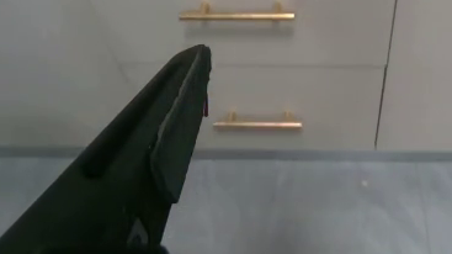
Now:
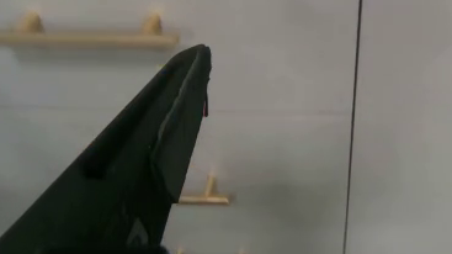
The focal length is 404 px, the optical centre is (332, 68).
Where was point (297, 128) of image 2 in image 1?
out of view
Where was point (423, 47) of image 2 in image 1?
out of view
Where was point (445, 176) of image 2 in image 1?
out of view
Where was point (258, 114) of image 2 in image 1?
out of view
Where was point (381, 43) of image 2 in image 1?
out of view
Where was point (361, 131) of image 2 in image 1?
out of view
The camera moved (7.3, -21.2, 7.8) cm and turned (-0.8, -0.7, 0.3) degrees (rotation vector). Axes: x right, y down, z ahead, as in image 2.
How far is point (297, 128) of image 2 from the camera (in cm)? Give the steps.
Match in image 1: out of view, so can't triangulate
Depth ≈ 39.1 cm
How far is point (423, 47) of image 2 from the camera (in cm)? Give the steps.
Match in image 1: out of view, so can't triangulate
Depth ≈ 31.6 cm
